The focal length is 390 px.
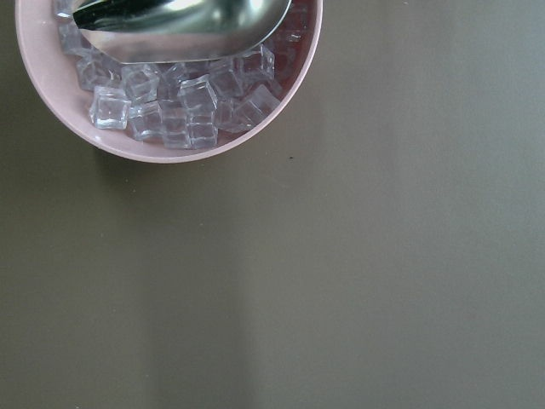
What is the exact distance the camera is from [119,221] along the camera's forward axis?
353mm

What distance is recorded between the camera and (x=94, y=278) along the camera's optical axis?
13.95 inches

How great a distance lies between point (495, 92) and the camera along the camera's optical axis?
0.336 metres

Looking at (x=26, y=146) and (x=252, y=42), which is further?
(x=26, y=146)

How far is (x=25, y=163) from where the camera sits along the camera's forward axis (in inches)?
14.01

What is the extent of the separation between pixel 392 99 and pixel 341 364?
9.25 inches

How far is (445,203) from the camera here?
339 millimetres

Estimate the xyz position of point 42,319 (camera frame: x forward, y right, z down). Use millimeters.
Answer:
(357, -210, 106)

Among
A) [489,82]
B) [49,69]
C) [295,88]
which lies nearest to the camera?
[295,88]

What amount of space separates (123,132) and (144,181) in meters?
0.067

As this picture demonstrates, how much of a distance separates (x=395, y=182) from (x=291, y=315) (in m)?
0.147

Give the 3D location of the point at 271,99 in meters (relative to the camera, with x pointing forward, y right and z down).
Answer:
(0.280, -0.002, -0.074)

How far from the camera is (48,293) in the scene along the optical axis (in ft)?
1.169

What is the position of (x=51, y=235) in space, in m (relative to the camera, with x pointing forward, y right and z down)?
(0.356, -0.201, 0.029)

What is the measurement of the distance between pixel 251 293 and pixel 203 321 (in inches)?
1.96

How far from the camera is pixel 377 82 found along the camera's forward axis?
340 millimetres

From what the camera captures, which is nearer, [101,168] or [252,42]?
[252,42]

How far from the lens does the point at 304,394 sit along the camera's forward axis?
0.347 metres

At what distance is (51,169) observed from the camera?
0.355 meters

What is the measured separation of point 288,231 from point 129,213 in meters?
0.142

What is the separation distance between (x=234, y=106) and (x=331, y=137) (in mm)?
98

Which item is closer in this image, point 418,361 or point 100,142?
point 100,142

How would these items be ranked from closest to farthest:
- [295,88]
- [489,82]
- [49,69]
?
[295,88] → [49,69] → [489,82]
